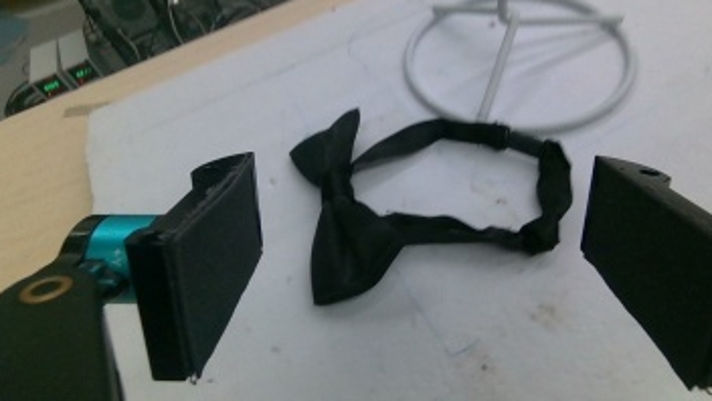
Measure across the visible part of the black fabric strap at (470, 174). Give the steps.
True size ~ 11.7 cm
Edges: (322, 211), (563, 152)
Size in the image = sqrt((563 - 322)**2 + (211 - 152)**2) = 248 px
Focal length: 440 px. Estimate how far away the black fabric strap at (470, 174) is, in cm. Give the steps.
Depth = focal length * true size / size in the image = 440 * 11.7 / 248 = 20.8 cm
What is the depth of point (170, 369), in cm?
6.8
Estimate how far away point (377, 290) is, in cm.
19.4
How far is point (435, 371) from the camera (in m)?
0.169
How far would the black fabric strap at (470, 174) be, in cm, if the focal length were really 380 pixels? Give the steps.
Depth = focal length * true size / size in the image = 380 * 11.7 / 248 = 17.9 cm
